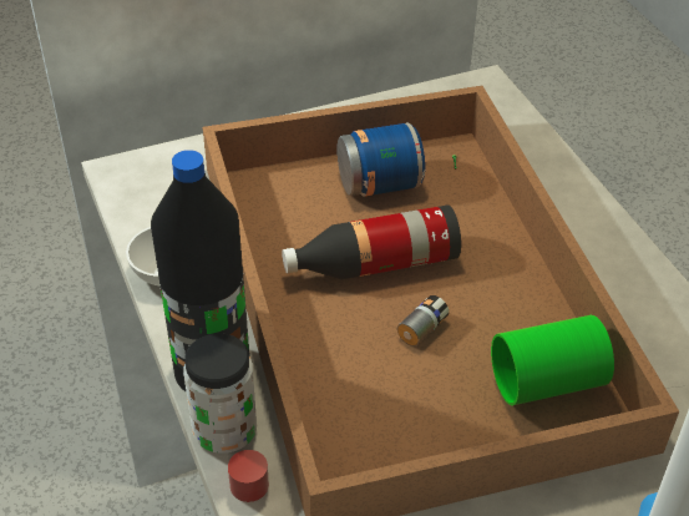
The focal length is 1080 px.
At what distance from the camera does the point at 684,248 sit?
277.5 cm

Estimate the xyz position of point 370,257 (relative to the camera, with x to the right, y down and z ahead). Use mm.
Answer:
(32, -1, 1318)

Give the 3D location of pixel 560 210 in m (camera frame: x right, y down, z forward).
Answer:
(0.293, -0.065, 1.461)

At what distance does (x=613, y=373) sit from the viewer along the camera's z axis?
123.5 cm

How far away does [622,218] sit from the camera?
1.450 m

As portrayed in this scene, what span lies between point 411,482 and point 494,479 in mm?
96

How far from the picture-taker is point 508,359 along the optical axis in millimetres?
1233

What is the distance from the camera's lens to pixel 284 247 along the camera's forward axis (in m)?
1.398

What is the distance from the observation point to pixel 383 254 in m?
1.321

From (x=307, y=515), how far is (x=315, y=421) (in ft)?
0.424

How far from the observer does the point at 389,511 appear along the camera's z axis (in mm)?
1105

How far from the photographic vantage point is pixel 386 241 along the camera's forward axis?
132.0cm

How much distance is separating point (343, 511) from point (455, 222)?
1.374ft

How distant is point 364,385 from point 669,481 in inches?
18.12
